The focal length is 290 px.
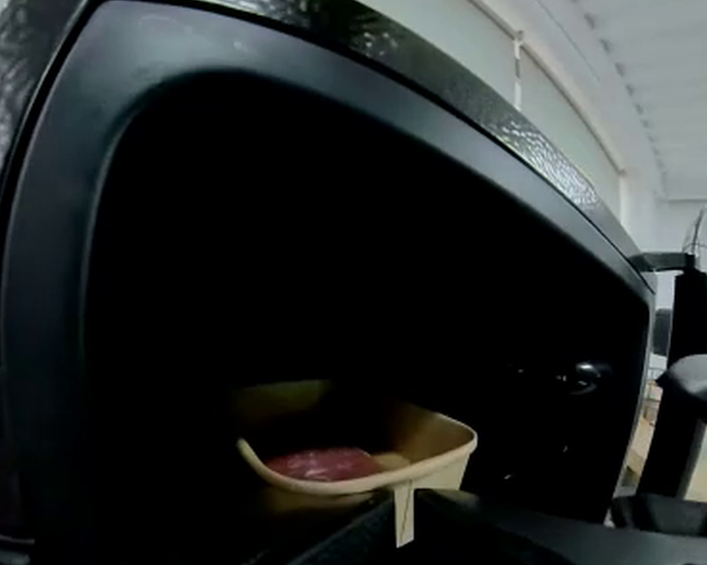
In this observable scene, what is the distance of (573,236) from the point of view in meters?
0.10

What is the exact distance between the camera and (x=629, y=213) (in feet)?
6.14

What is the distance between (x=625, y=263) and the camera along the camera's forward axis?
12.9 cm

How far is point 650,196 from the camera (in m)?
1.92

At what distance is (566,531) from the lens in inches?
1.67

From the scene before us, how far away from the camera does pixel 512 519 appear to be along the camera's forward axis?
5.6 centimetres

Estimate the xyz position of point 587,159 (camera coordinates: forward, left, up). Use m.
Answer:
(1.581, -1.529, 0.936)

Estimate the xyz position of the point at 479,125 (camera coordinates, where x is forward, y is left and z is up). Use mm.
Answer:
(74, -33, 46)

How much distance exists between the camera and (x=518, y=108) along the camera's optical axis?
120.4 centimetres

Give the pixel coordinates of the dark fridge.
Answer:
[276, 67]

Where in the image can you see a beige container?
[355, 456]

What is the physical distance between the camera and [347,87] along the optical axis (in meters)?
0.06
